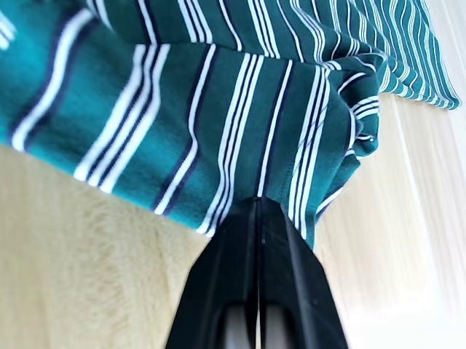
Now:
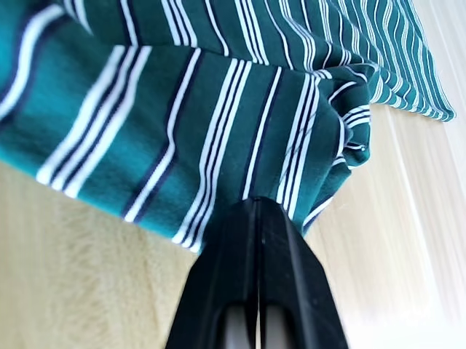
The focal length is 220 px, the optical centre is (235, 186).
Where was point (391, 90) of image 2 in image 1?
[398, 79]
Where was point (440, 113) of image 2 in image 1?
[446, 101]
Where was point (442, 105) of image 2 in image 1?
[448, 94]
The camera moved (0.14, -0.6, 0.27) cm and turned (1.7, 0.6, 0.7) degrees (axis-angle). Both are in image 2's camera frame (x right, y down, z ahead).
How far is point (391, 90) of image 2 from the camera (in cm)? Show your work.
In image 1: (398, 79)
Lens distortion: small
Corrected for the turn = (398, 79) rotated by (-1.7, -0.6, -0.7) degrees = (391, 86)
Disparity in y = 86 − 90 = -4 px, too small to triangulate
Depth by eye ≈ 21.9 cm
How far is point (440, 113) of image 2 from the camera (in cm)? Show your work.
In image 1: (446, 101)
Lens distortion: small
Corrected for the turn = (446, 101) rotated by (-1.7, -0.6, -0.7) degrees = (438, 107)
Disparity in y = 107 − 113 = -6 px, too small to triangulate
Depth by eye ≈ 29.3 cm
